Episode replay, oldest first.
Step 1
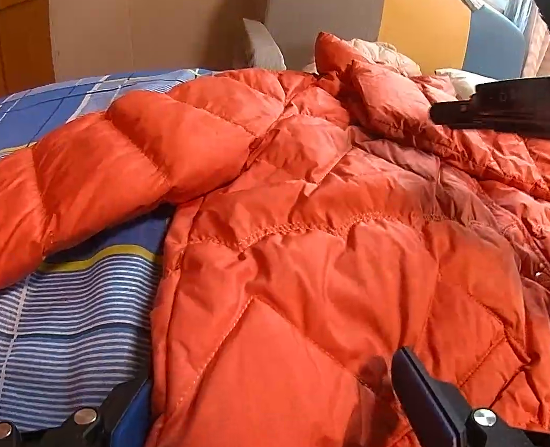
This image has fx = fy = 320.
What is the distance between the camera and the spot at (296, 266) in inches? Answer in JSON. {"result_in": 5.2}
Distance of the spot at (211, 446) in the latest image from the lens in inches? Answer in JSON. {"result_in": 2.9}
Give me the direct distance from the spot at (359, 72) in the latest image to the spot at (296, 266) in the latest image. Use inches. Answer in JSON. {"result_in": 8.9}
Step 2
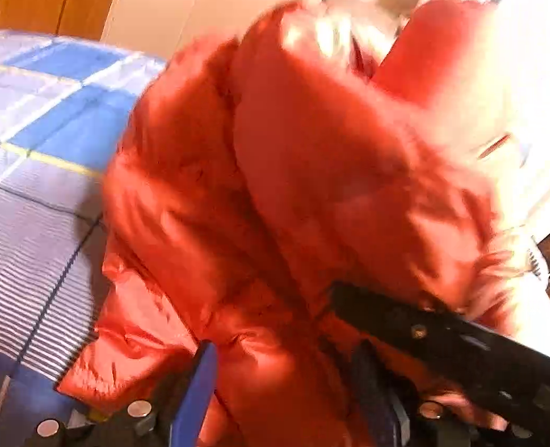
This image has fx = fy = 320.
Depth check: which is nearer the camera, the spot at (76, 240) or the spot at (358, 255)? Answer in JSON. {"result": "spot at (358, 255)"}
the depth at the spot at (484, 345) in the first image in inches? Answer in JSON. {"result_in": 4.9}
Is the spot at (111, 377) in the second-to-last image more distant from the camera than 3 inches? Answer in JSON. {"result": true}
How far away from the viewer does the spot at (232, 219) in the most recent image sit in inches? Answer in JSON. {"result_in": 5.1}
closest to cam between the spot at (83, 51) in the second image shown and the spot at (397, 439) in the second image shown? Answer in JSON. {"result": "spot at (397, 439) in the second image shown"}
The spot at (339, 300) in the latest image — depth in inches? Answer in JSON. {"result_in": 3.7}
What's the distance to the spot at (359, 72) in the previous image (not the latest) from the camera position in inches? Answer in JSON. {"result_in": 10.9}
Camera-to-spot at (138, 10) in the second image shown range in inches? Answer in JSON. {"result_in": 46.7}
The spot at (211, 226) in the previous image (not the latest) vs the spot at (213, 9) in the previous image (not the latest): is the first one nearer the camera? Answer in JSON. {"result": true}
